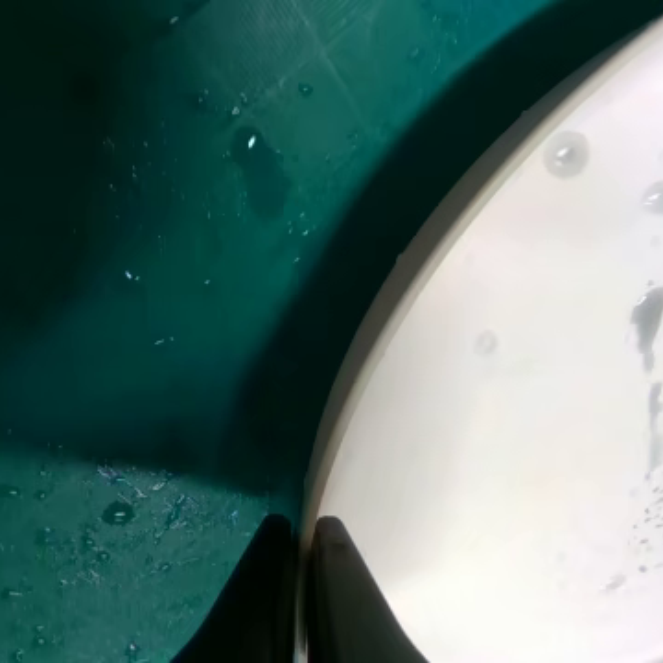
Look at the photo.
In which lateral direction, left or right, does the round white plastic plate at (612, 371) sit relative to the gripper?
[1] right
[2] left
[1]
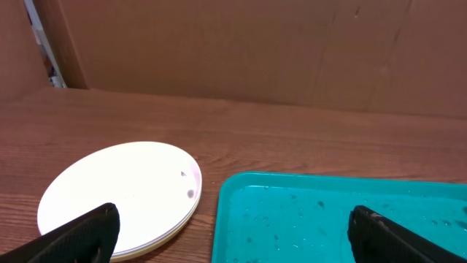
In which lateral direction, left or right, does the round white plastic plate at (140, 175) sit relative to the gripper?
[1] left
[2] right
[1]
